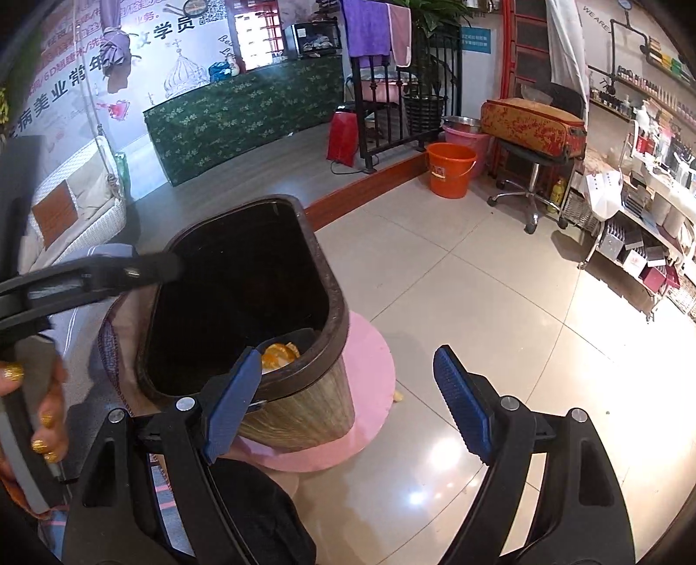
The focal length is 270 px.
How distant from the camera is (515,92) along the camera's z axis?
1.090 meters

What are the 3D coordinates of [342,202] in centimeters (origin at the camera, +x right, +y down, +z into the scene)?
(-3.7, -41.2, 135.4)

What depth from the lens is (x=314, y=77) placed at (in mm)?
2023

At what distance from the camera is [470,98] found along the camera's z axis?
1.524 meters

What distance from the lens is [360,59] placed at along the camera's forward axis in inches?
38.00

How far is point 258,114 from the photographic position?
1.927m

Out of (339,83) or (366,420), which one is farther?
(339,83)

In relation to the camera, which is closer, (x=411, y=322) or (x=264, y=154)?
(x=411, y=322)

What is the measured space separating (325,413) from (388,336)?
61.3 centimetres

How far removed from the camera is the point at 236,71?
1.769 m

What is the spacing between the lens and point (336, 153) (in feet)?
5.115

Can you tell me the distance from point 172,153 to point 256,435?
89.48 inches

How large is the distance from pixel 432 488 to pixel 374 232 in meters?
1.068

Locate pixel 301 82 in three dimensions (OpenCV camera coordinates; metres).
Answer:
(-0.457, -1.880, 1.988)

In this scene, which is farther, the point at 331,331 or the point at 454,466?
the point at 454,466

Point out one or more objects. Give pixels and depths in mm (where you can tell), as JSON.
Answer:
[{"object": "green counter", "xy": [244, 117], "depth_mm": 1869}, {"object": "bin", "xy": [305, 400], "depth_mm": 216}, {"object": "suitcase", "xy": [533, 126], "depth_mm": 842}, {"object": "small scrap", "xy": [397, 396]}, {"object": "orange bucket", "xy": [450, 170], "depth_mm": 1279}, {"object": "pink round stool", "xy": [370, 391], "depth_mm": 469}]

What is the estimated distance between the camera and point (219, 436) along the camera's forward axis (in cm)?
6.5

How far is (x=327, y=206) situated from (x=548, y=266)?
1.120 m
